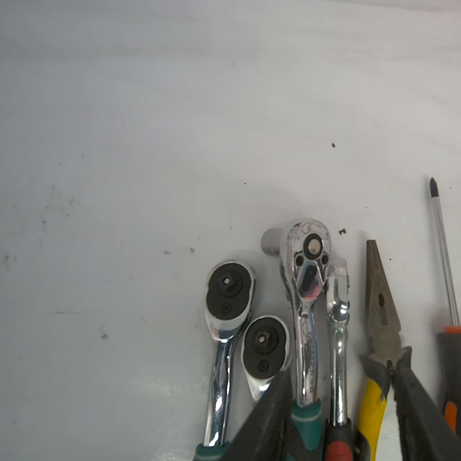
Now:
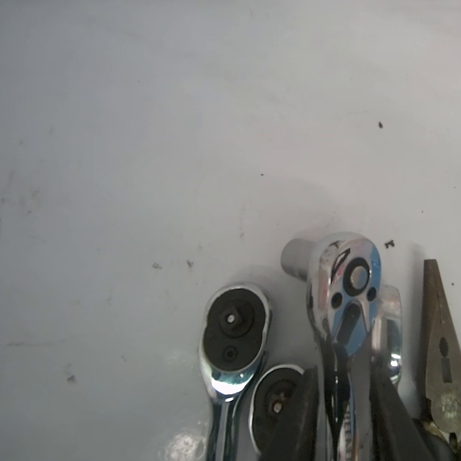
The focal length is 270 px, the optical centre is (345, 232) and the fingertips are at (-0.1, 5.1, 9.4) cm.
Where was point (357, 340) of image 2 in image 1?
[315, 290]
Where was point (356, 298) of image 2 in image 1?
[313, 261]
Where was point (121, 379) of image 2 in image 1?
[143, 334]
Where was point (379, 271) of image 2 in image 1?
[330, 244]
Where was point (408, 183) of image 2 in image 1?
[355, 187]
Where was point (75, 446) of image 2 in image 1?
[110, 383]
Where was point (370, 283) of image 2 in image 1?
[323, 251]
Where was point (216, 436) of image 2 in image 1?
[219, 364]
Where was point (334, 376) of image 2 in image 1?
[299, 316]
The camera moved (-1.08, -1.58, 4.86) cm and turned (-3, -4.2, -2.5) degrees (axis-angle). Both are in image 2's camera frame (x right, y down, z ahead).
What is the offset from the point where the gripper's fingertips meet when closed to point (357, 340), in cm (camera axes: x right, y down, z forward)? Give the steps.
Match in image 1: (315, 290)
Lens distortion: small
With the camera's turn undone = (315, 290) rotated by (3, 4.2, 2.5) degrees = (333, 274)
Parallax in y = 274 - 340 = -66 px
Pixels from centre = 274 - 232 = 42 px
Depth = (focal length * move down - pixels from centre * move ahead) / parallax = (270 * (-1.58) - 42 * 4.86) / (-66) = (-426.6 - 204.12) / (-66) = -630.72 / (-66) = 9.6 cm
Right of the camera: about 0.4 cm
Down from the camera: about 3.6 cm
From the fingertips = (right, down, depth) - fingertips = (0.4, 3.6, 9.6) - (-0.1, 5.1, 9.4) = (0.5, -1.5, 0.2) cm
Would closing now pinch that exact spot? maybe
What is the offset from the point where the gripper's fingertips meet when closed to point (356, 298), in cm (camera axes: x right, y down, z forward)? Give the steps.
Match in image 1: (313, 261)
Lens distortion: small
With the camera's turn undone = (313, 261) rotated by (3, 4.2, 2.5) degrees = (332, 246)
Parallax in y = 246 - 298 = -52 px
Pixels from centre = 246 - 232 = 14 px
Depth = (focal length * move down - pixels from centre * move ahead) / parallax = (270 * (-1.58) - 14 * 4.86) / (-52) = (-426.6 - 68.04) / (-52) = -494.64 / (-52) = 9.5 cm
Right of the camera = (x - centre x) * depth / focal length = (356 - 345) * 9.5 / 270 = 0.4 cm
Down from the camera = (y - centre y) * depth / focal length = (298 - 232) * 9.5 / 270 = 2.3 cm
From the fingertips = (right, down, depth) - fingertips = (0.4, 2.3, 9.5) - (-0.1, 5.1, 9.4) = (0.5, -2.8, 0.1) cm
Would closing now pinch that exact spot? no
